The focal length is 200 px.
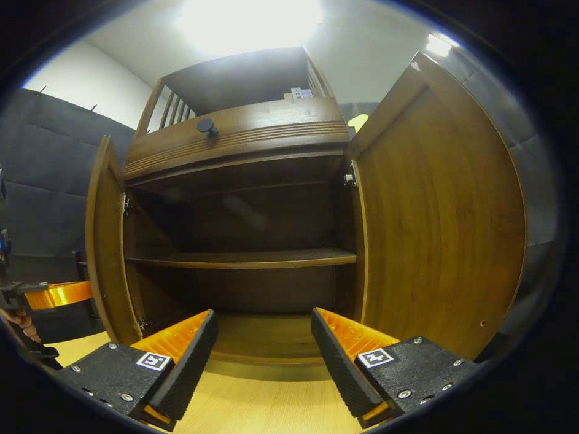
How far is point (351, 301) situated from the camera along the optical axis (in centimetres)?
37.2

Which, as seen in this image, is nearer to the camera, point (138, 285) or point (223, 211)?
point (138, 285)

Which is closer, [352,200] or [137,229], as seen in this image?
[352,200]

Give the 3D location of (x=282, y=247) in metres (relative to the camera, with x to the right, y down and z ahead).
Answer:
(-0.023, 0.123, 0.685)

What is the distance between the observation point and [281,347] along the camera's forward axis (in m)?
0.43

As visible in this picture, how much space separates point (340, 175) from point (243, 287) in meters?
0.57

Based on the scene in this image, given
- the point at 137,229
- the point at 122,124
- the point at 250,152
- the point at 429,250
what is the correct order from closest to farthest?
1. the point at 429,250
2. the point at 250,152
3. the point at 137,229
4. the point at 122,124

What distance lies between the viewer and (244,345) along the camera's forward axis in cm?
43.5

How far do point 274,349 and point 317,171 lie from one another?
551 millimetres

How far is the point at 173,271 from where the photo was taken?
1.883 ft

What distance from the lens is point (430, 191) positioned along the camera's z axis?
0.15 m

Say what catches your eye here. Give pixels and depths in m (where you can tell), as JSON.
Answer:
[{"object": "dark knob", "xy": [206, 126], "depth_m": 0.340}, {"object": "light wooden floor", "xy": [261, 403]}, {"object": "brown shoe cabinet", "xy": [237, 145], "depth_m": 0.363}]

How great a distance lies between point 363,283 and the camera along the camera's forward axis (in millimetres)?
305

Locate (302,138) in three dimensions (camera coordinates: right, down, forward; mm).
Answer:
(29, -172, 351)

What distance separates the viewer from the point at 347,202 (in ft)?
1.32

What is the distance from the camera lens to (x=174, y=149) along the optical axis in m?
0.38

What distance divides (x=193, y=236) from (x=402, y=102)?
788mm

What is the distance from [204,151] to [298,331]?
631mm
